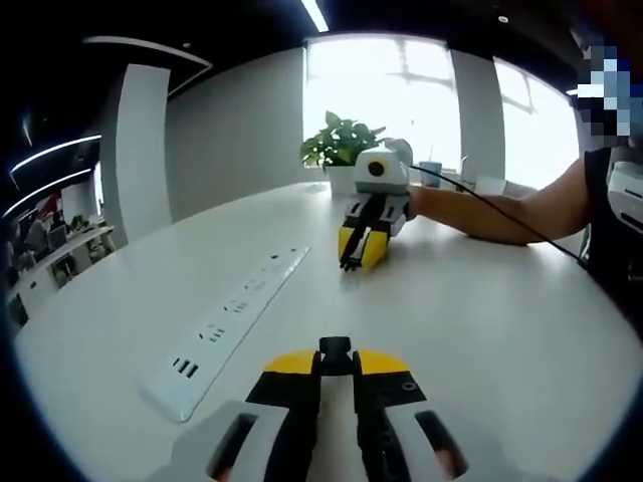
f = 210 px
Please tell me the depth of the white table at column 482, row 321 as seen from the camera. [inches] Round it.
Approximately 6 in.
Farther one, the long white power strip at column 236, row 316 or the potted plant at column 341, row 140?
the potted plant
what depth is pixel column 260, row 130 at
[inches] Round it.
Somewhere near 81 in.
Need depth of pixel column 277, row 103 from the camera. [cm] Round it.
Roughly 192 cm.
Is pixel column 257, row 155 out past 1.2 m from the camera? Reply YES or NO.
YES
